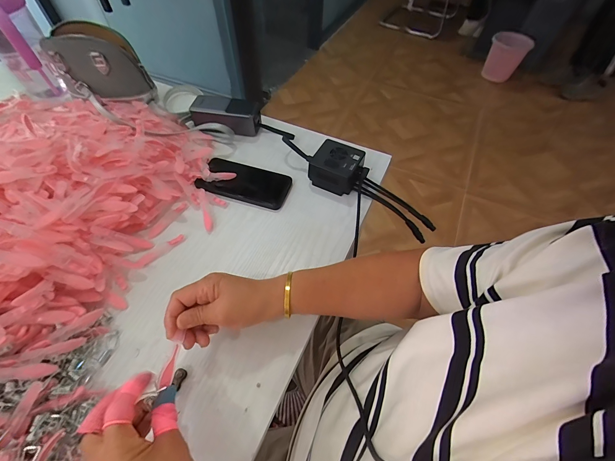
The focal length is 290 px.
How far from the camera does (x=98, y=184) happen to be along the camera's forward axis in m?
0.406

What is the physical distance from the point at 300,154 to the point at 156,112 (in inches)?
12.21

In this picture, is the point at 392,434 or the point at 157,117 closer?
the point at 392,434

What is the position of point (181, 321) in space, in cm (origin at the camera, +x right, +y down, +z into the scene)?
(-13.2, 9.6, 30.3)

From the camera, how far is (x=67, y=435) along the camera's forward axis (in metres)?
0.293

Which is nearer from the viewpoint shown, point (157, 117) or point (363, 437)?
point (363, 437)

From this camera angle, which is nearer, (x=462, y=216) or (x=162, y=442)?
(x=162, y=442)

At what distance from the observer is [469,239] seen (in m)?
1.616

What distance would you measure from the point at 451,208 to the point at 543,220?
62.6 cm

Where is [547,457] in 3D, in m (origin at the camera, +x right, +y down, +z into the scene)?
(0.135, 0.128, 0.163)

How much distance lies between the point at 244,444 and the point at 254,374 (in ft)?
0.218

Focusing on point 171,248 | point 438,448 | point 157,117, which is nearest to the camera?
point 438,448

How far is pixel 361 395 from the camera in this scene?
331mm

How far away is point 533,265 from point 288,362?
26.9cm

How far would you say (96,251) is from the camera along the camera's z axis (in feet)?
1.305

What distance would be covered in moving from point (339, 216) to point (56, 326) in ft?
1.298

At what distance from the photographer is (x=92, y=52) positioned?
21.22 inches

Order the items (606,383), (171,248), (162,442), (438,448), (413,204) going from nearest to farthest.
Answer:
(606,383), (438,448), (162,442), (171,248), (413,204)

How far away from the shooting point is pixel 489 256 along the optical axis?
11.02 inches

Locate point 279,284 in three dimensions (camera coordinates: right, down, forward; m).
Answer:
(-0.032, 0.063, 0.334)

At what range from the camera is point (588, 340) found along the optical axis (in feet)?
0.595

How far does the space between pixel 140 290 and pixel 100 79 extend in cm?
46.8

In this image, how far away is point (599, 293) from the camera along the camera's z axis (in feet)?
0.610
